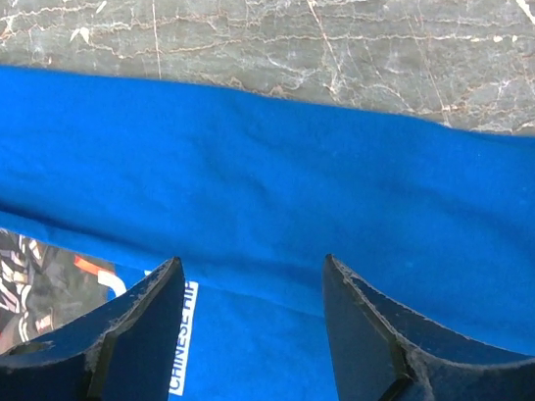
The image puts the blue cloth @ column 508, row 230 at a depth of 7.7 in.
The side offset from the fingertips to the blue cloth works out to 4.7 in to the right.
